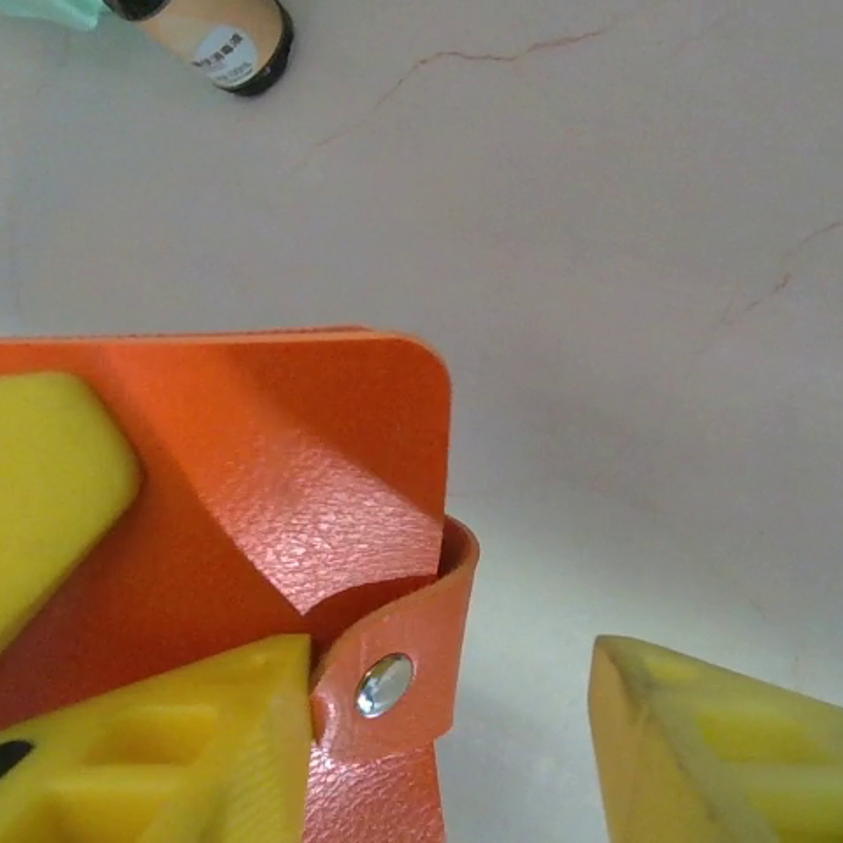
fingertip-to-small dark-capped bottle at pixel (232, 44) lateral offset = Left: 8.8cm.
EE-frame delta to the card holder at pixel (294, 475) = Left: 1.8cm, up: 3.3cm, back: 0.4cm.
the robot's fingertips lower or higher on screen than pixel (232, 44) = Lower.
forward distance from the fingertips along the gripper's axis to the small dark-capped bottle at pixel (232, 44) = 23.6cm.
